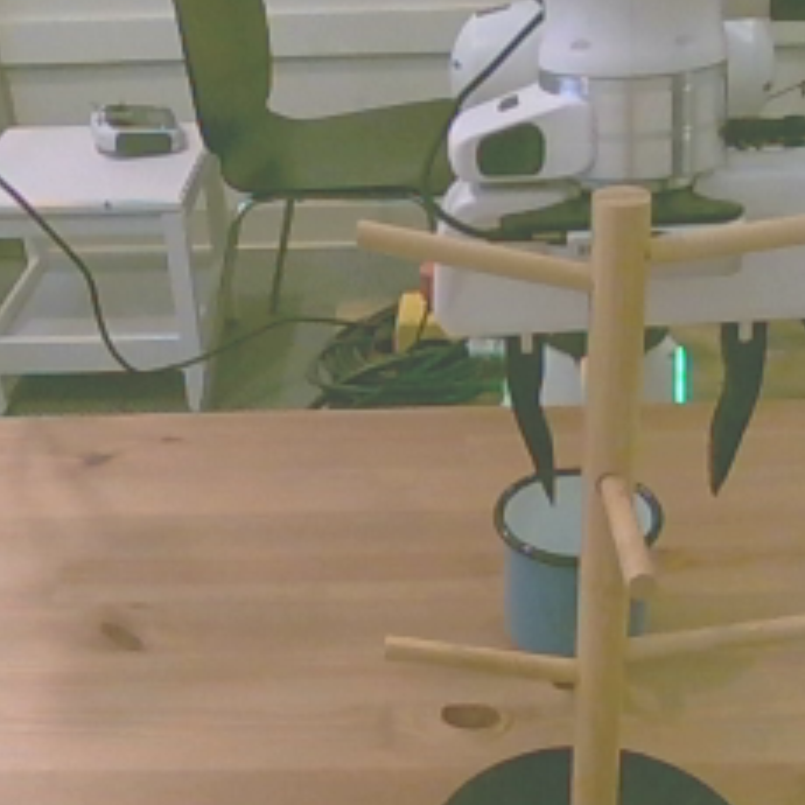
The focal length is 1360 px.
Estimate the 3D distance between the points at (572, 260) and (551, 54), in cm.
9.6
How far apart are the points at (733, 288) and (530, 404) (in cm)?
11.5
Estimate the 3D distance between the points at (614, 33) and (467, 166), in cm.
8.6
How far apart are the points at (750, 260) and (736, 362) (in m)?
0.055
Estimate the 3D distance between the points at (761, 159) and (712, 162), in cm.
3.7
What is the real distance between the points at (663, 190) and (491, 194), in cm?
7.9
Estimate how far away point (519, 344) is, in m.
0.679
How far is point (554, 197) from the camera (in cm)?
62.6
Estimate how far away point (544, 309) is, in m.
0.663
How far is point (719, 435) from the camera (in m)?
0.698
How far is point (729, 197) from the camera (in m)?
0.633
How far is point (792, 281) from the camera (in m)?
0.651
